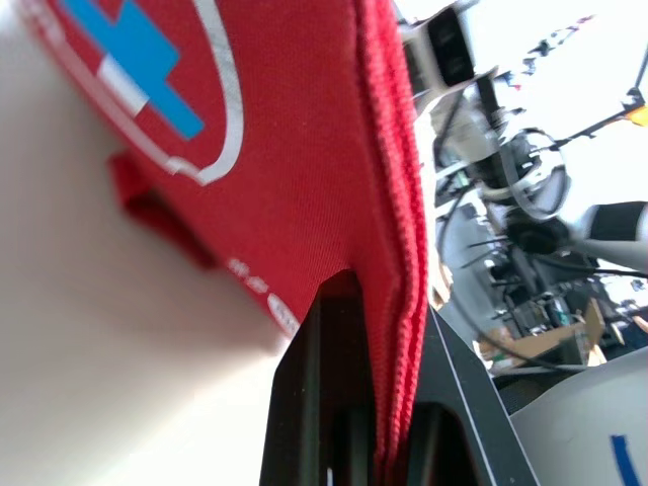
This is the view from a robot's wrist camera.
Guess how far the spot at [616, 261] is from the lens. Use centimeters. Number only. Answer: 36.8
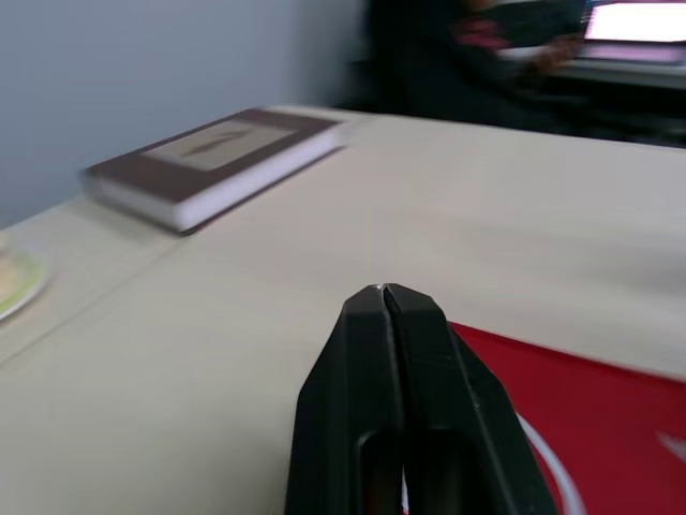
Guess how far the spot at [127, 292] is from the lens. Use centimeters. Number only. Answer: 33.8
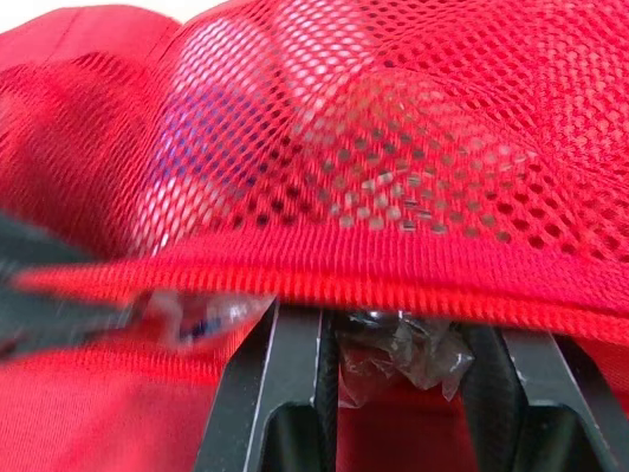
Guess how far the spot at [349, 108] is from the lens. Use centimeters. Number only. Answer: 10.0
